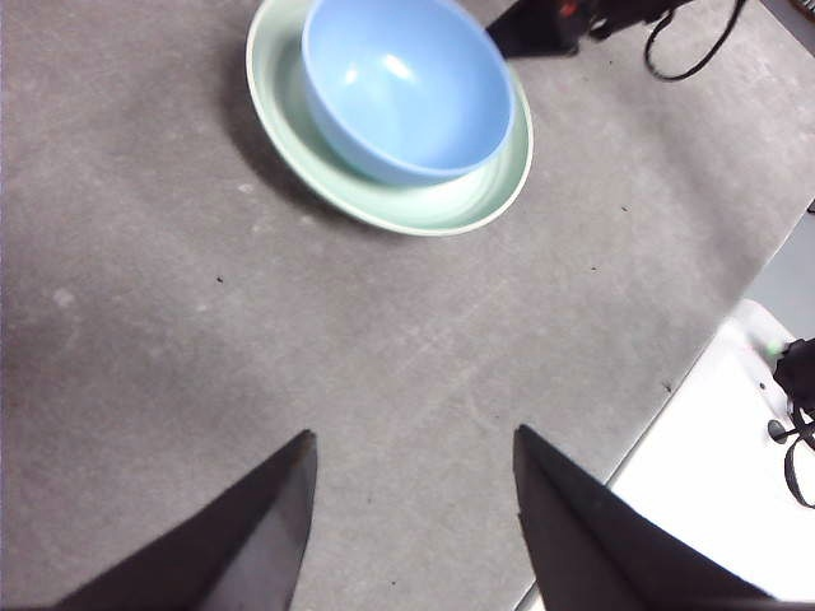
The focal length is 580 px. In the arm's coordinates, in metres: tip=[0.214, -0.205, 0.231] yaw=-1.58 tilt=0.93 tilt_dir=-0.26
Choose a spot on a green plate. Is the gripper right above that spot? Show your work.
Green plate: pixel (414, 210)
Going straight down, the gripper lands at: (288, 564)
Offset right in the image: about 0.063 m
Offset up in the image: about 0.237 m
Image right, in the arm's axes = (cos(yaw), sin(yaw)) = (cos(-1.58), sin(-1.58)) = (-0.009, -1.000)
Image up, in the arm's axes = (-sin(yaw), cos(yaw)) = (1.000, -0.009)
Move = offset right * image right + offset up * image up = 0.063 * (-0.009, -1.000) + 0.237 * (1.000, -0.009) = (0.236, -0.065) m
New position = tip + move = (0.214, -0.205) + (0.236, -0.065) = (0.450, -0.270) m
Length of the move = sqrt(0.236^2 + (-0.065)^2) = 0.245 m
Lined up (within 0.02 m)? 0.245 >= 0.02, so no
